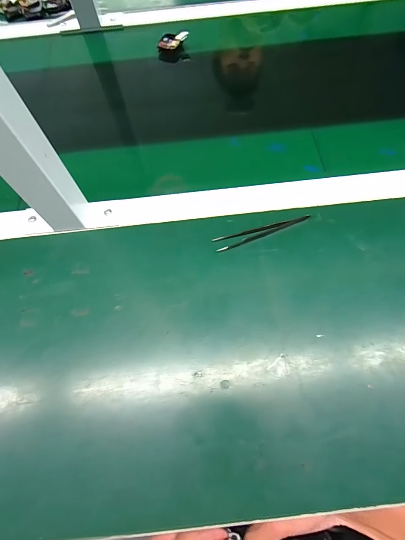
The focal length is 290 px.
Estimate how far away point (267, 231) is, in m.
0.33
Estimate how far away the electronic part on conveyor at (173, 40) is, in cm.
50.1
